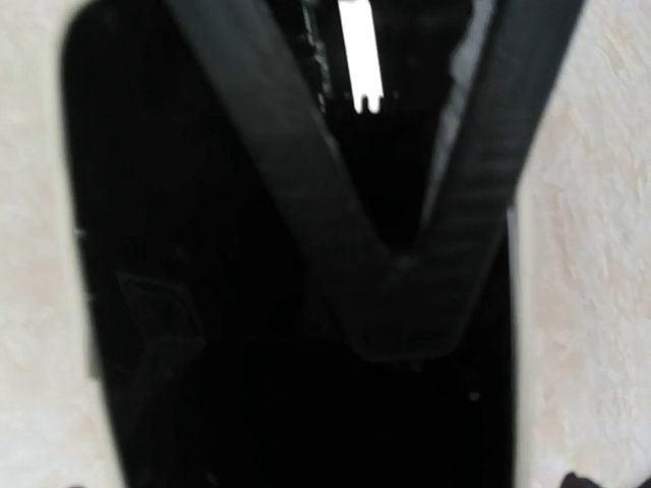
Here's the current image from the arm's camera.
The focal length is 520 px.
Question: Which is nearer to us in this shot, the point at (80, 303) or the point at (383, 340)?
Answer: point at (383, 340)

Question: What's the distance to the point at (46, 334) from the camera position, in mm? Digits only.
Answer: 200

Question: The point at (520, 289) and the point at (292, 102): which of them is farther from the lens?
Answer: point at (520, 289)

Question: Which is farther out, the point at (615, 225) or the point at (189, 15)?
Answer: point at (615, 225)

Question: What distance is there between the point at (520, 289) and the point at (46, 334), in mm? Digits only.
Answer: 261

